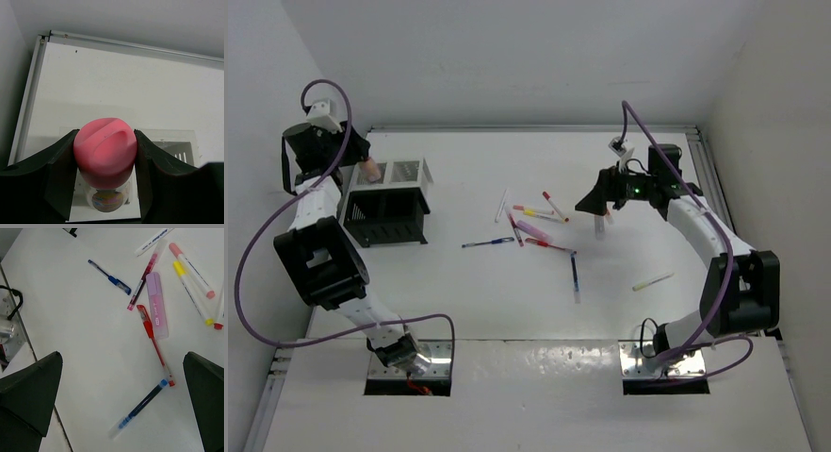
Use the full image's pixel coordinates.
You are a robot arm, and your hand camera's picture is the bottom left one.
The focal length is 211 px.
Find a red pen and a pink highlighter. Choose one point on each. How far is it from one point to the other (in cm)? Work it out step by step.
Red pen: pixel (156, 343), depth ≈ 34.3 cm
Pink highlighter: pixel (157, 306), depth ≈ 34.5 cm
Gap in the image plane ≈ 6.1 cm
Depth gap = 34.5 − 34.3 = 0.2 cm
Straight-line distance = √(gap in the image plane² + depth gap²) = √(6.1² + 0.2²) = 6.1 cm
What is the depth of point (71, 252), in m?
0.523
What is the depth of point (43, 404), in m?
0.114
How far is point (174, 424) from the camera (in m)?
0.304
